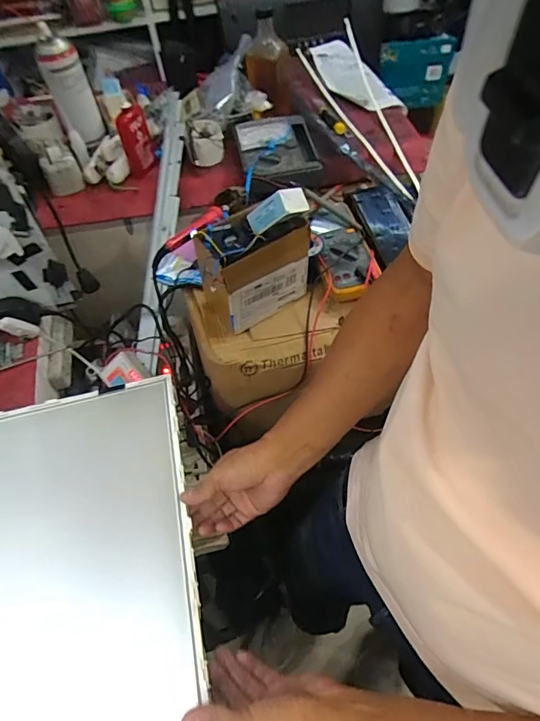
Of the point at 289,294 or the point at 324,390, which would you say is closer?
the point at 324,390

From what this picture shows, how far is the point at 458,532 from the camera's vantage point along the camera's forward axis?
263mm

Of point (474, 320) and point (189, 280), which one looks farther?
point (189, 280)

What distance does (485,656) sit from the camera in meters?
0.276

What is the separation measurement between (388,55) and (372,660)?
184.3 centimetres

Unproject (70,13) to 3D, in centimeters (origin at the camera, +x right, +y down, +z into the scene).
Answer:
(-66.3, -115.2, 151.8)

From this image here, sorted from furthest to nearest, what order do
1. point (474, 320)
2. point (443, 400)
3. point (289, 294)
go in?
point (289, 294) → point (443, 400) → point (474, 320)

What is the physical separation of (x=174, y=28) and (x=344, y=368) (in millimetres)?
1882

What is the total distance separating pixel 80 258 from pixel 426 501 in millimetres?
769

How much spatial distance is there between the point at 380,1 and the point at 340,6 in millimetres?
159

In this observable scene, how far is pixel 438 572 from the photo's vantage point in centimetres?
27.6

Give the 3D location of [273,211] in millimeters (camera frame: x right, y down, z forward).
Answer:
(4, -185, 568)

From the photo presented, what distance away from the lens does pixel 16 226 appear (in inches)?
24.29

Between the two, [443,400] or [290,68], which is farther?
[290,68]

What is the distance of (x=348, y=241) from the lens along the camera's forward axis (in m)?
0.688

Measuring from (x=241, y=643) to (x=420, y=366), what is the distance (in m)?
1.065

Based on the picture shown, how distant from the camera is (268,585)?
1.164 meters

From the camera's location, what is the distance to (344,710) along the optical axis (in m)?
0.351

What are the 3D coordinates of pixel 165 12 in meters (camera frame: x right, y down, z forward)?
(-0.378, -1.254, 1.648)

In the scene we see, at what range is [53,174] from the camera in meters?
0.742

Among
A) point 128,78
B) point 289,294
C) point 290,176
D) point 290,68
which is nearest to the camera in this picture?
point 289,294

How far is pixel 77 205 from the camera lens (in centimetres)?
75.0

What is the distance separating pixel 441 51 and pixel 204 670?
195.7cm
